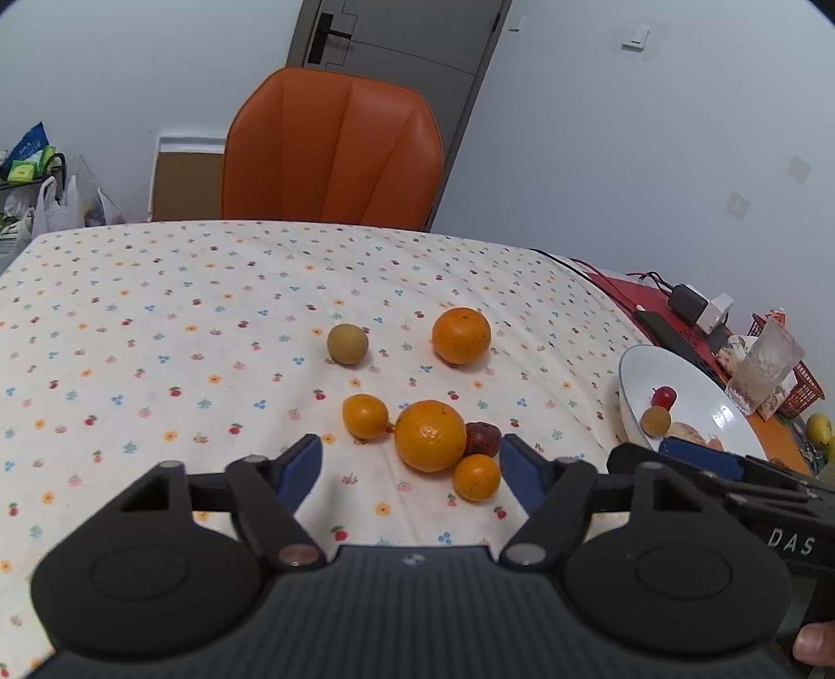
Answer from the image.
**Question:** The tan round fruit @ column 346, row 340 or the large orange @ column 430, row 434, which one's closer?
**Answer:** large orange

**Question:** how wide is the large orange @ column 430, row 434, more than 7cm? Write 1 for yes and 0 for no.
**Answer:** 0

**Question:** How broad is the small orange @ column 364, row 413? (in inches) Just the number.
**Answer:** 1.0

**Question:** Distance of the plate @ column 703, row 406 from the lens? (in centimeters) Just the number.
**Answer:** 32.1

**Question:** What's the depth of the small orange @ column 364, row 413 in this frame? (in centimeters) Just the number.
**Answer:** 20.7

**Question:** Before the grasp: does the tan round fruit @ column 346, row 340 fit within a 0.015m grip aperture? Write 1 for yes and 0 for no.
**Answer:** 0

